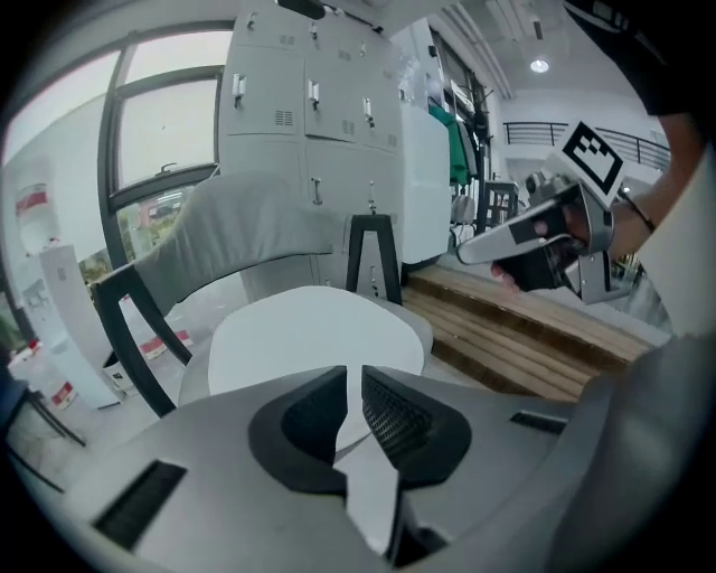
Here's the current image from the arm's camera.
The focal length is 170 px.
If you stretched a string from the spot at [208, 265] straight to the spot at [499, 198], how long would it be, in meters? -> 2.955 m.
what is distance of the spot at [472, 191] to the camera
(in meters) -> 1.921 m.
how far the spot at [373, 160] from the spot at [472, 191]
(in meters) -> 2.032 m.
